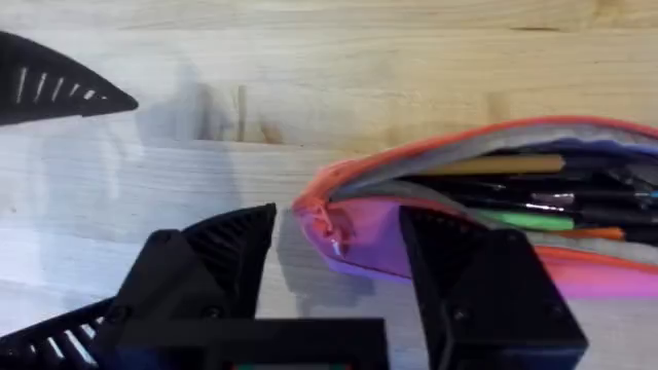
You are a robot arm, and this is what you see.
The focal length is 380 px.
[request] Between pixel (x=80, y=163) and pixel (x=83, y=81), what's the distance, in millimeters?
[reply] Roughly 178 millimeters in a straight line.
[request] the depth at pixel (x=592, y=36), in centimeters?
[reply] It's roughly 25.1 centimeters from the lens.
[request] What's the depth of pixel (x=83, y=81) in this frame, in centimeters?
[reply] 18.3 centimeters.
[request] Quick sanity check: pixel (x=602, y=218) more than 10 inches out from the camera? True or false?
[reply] false
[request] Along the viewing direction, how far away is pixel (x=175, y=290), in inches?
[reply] Close to 4.9 inches.
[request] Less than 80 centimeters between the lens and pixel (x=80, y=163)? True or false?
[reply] true
